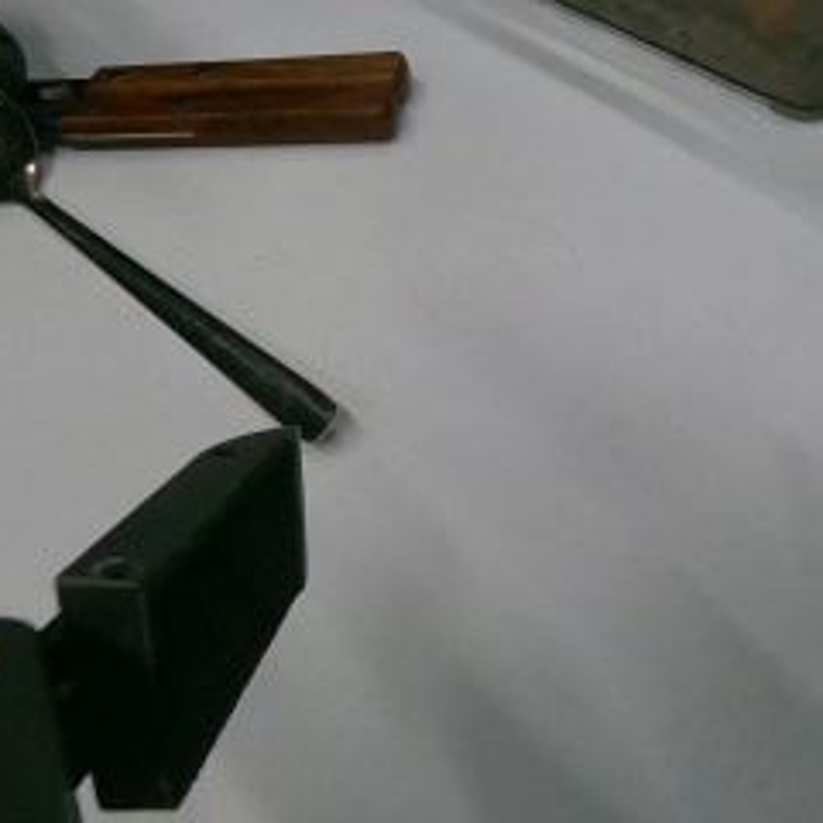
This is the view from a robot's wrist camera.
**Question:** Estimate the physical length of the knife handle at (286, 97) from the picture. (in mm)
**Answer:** Maybe 99mm.

